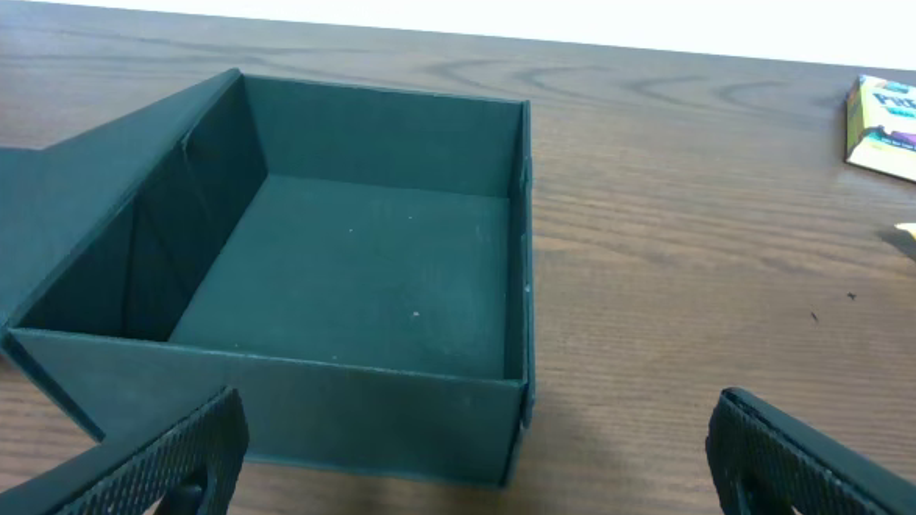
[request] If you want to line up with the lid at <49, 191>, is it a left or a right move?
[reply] left
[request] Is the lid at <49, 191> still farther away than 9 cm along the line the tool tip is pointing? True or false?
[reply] true
